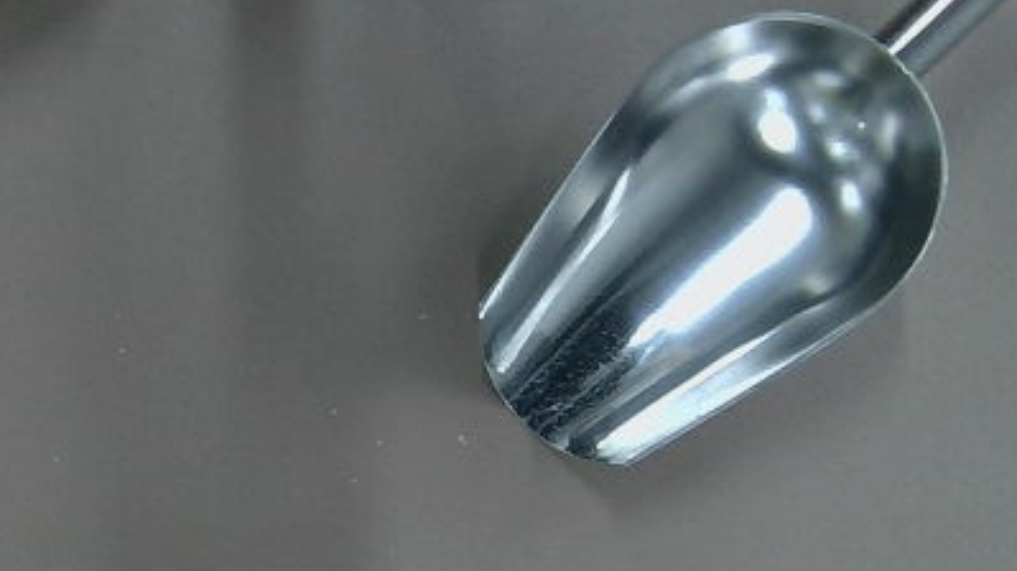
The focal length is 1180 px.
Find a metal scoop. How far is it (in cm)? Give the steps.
Location: (758, 195)
Edge pixels: (714, 32), (934, 218)
Span in the image = √((934 − 714)² + (218 − 32)²) = 288 px
Real span ≈ 8.5 cm
Depth = focal length × real span ÷ span in the image = 1180 × 8.5 ÷ 288 = 34.8 cm
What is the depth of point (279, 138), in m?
0.41
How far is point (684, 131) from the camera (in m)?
0.36
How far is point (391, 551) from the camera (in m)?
0.40
